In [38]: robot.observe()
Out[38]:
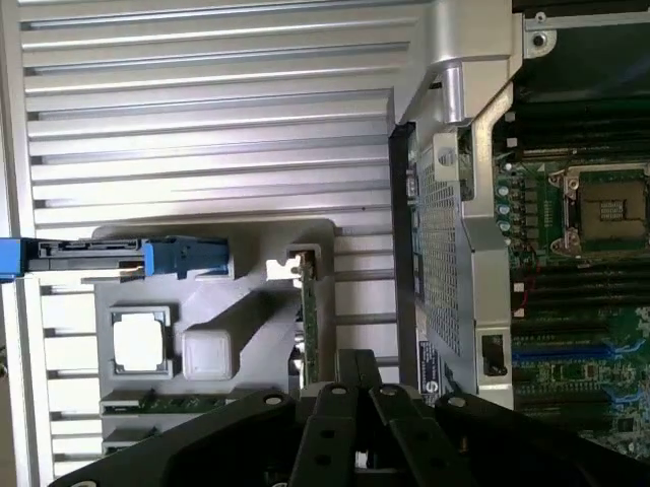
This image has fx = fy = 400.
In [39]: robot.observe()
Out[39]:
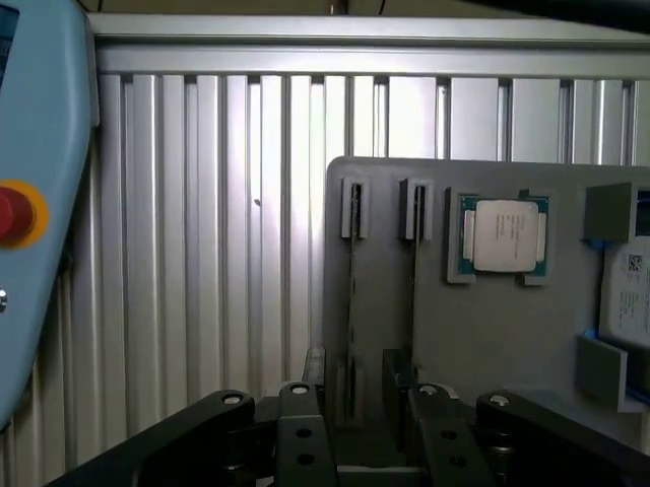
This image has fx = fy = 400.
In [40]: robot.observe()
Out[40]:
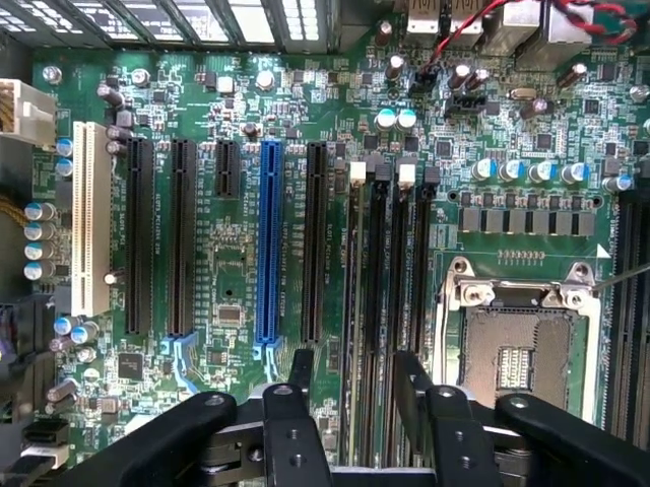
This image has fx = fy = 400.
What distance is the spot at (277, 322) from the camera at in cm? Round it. Around 19 centimetres.
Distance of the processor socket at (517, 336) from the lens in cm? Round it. 18 centimetres from the camera.
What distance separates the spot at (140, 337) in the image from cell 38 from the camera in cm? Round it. 35 centimetres or so.
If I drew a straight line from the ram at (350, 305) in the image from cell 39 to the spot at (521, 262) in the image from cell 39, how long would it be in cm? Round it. Looks like 10 centimetres.
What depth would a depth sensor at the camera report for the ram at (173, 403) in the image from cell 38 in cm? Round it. It's roughly 35 centimetres from the lens.
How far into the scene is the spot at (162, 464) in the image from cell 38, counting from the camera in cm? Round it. The spot at (162, 464) in the image from cell 38 sits about 8 centimetres away.
